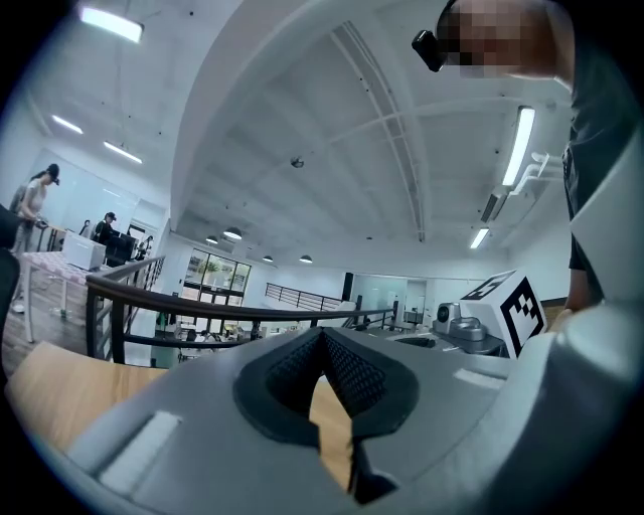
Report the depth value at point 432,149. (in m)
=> 1.773 m.
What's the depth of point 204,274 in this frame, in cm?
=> 598.5 cm.
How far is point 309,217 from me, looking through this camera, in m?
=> 5.208 m.
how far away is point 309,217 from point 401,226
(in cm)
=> 312.0 cm.
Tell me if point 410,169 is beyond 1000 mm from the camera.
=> Yes.
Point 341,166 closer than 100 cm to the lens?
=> No.
